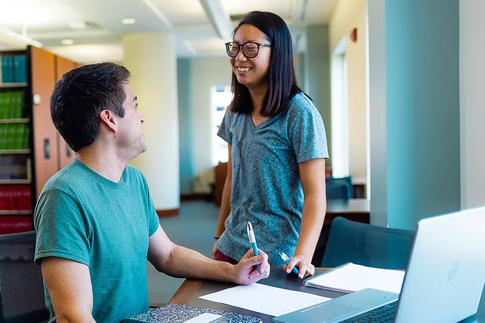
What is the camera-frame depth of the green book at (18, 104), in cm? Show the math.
Opposite edges: (19, 91), (18, 118)
Physical size across the line of sight ~ 29.1 cm
Size in pixels = sqrt((19 - 18)**2 + (118 - 91)**2) = 27 px
Focal length ~ 500 px
Depth = focal length * physical size / size in pixels = 500 * 29.1 / 27 = 538.9 cm
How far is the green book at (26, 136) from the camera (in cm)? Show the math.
Opposite edges: (27, 124), (26, 148)
Physical size across the line of sight ~ 26.3 cm
Size in pixels = sqrt((27 - 26)**2 + (148 - 124)**2) = 24 px
Depth = focal length * physical size / size in pixels = 500 * 26.3 / 24 = 547.9 cm
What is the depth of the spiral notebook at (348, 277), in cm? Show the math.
Opposite edges: (303, 281), (402, 281)
Physical size across the line of sight ~ 26.9 cm
Size in pixels = 402 - 303 = 99 px
Depth = focal length * physical size / size in pixels = 500 * 26.9 / 99 = 135.9 cm
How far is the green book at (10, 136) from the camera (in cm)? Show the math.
Opposite edges: (11, 124), (8, 149)
Physical size across the line of sight ~ 27.1 cm
Size in pixels = sqrt((11 - 8)**2 + (149 - 124)**2) = 25 px
Depth = focal length * physical size / size in pixels = 500 * 27.1 / 25 = 542.0 cm
